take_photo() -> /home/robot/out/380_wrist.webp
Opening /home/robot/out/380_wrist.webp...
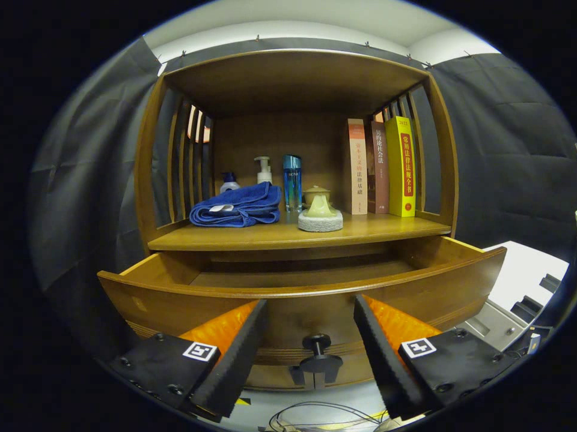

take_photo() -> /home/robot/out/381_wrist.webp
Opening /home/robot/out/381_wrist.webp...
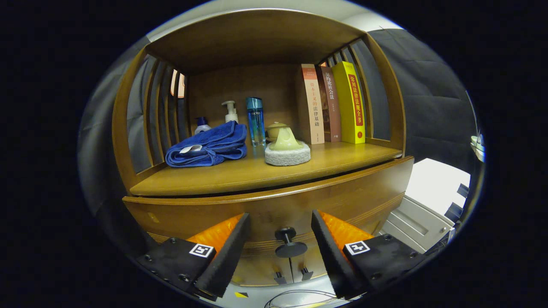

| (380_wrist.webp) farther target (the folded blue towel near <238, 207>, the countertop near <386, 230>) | The folded blue towel |
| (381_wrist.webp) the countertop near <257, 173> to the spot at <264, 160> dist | 7 cm |
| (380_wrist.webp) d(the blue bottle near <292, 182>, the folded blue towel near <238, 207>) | 22 cm |
